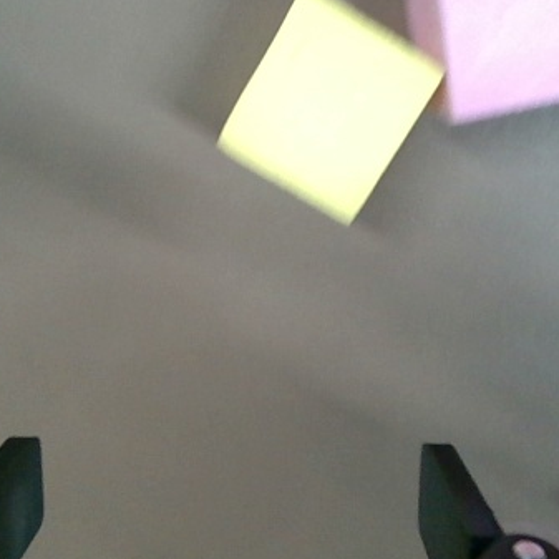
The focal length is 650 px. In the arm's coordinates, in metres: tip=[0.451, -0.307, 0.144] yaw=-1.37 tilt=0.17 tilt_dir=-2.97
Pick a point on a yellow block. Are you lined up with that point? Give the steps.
Yellow block: at (329, 103)
Where the gripper would land: (251, 282)
Error right in the image ≈ 0.031 m
Error up in the image ≈ 0.088 m
Image right, in the arm's axes = (cos(yaw), sin(yaw)) = (cos(-1.37), sin(-1.37)) = (0.199, -0.980)
Image up, in the arm's axes = (-sin(yaw), cos(yaw)) = (0.980, 0.199)
Move = error right * image right + error up * image up = 0.031 * (0.199, -0.980) + 0.088 * (0.980, 0.199) = (0.092, -0.013) m
Goal = tip + move = (0.451, -0.307) + (0.092, -0.013) = (0.543, -0.320) m
Length of the move = sqrt(0.092^2 + (-0.013)^2) = 0.093 m
Lined up (within 0.02 m)? 0.093 >= 0.02, so no
